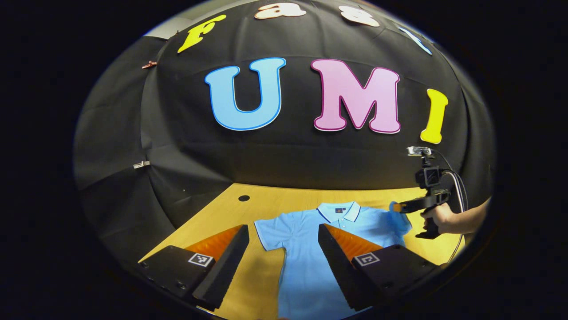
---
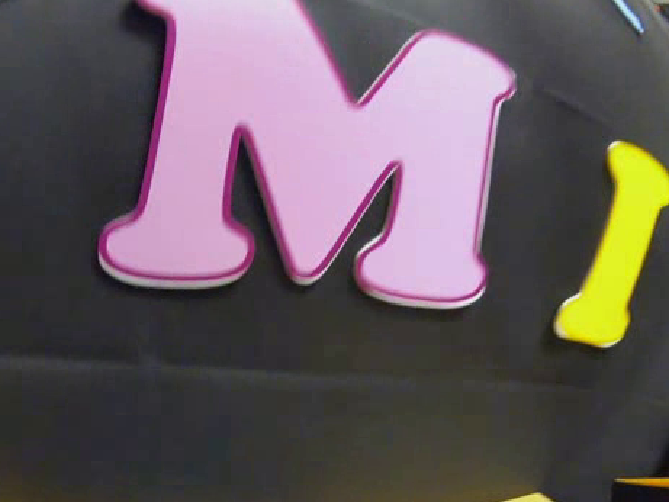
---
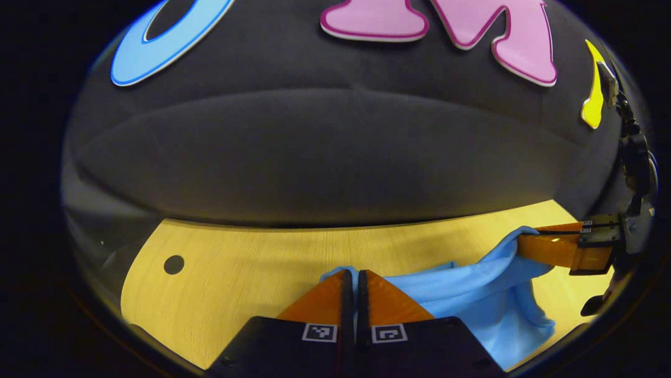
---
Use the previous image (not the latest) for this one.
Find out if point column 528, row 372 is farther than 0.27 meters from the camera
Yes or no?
Yes
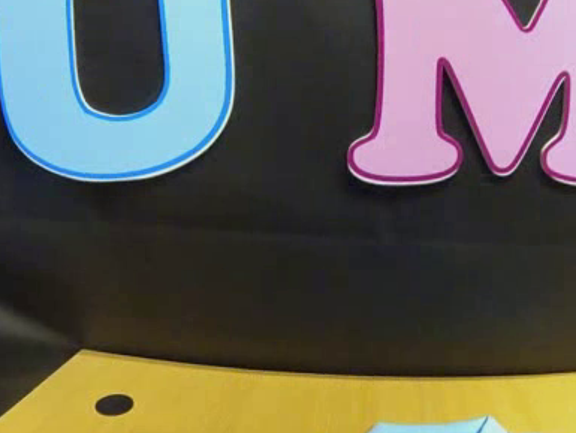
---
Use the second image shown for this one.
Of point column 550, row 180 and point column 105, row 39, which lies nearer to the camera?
Point column 105, row 39
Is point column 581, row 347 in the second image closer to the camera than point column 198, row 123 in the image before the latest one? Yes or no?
No
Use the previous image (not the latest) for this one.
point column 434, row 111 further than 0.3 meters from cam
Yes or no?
No
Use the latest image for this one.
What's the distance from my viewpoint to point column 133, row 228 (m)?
0.53 meters
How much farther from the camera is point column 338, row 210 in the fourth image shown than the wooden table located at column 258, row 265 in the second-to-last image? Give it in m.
0.22 meters
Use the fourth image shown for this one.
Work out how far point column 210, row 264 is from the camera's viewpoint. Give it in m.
0.54 meters
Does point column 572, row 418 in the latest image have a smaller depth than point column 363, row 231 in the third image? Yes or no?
No
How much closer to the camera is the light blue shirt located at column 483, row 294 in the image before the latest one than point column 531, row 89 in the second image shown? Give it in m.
0.23 meters
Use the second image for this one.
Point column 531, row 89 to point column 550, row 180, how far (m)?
0.10 meters
